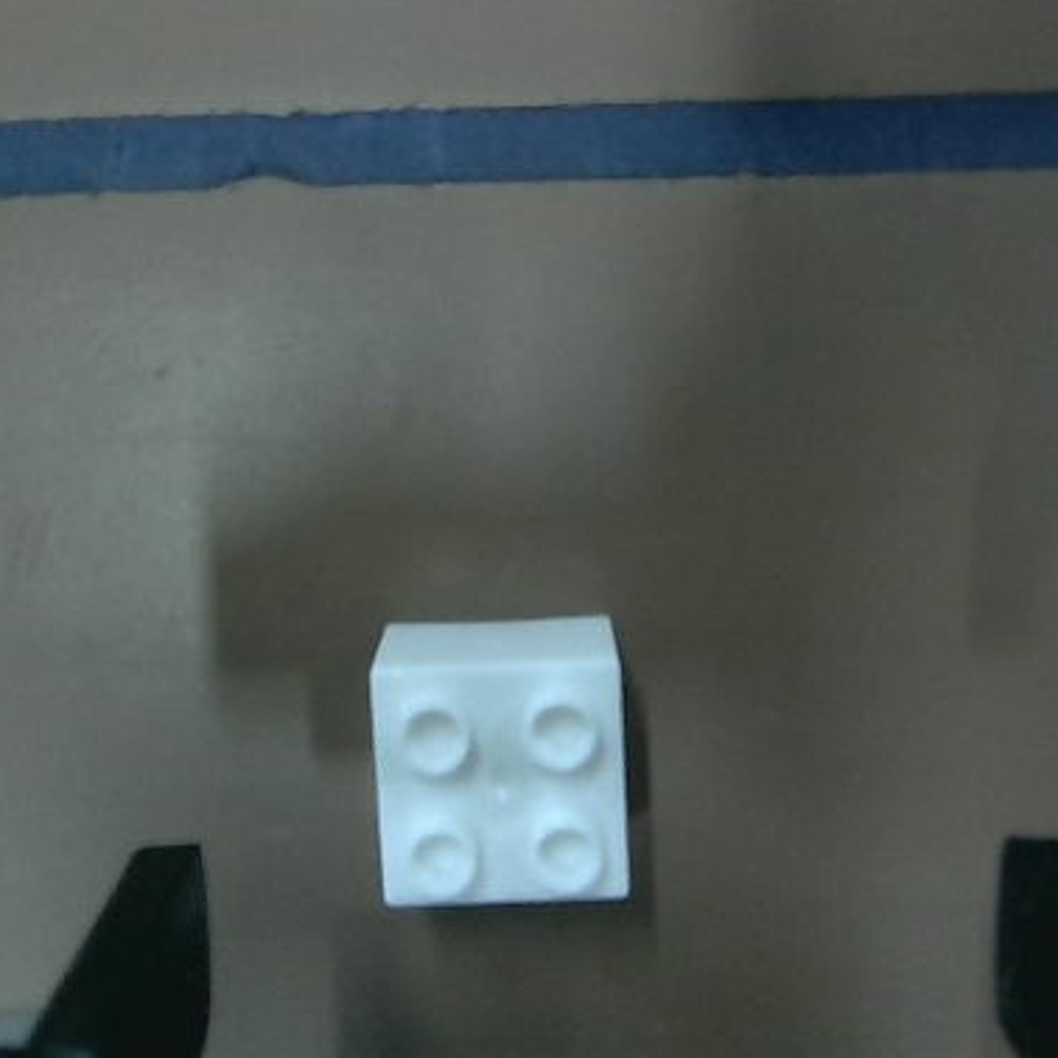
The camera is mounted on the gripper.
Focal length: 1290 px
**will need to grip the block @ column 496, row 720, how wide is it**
30 mm

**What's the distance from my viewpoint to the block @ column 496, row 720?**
159 mm

